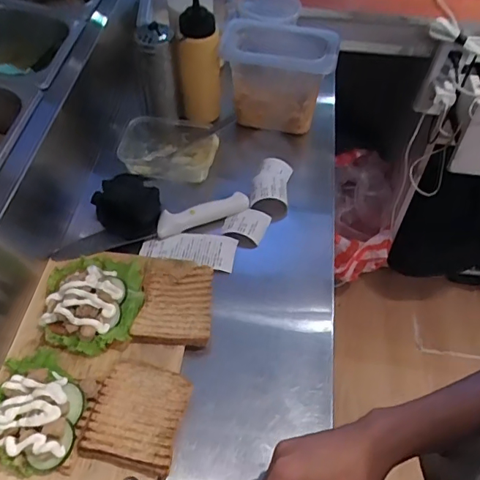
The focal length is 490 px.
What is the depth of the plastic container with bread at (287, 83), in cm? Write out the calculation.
Edge pixels: (219, 48), (339, 48)
Real size ≈ 19.3 cm
Size in the image = 339 - 219 = 120 px
Distance from the camera = focal length · real size / size in the image = 490 · 19.3 / 120 = 78.8 cm
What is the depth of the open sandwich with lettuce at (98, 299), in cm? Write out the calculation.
Edge pixels: (45, 302), (144, 302)
Real size ≈ 11.8 cm
Size in the image = 144 - 45 = 99 px
Distance from the camera = focal length · real size / size in the image = 490 · 11.8 / 99 = 58.4 cm
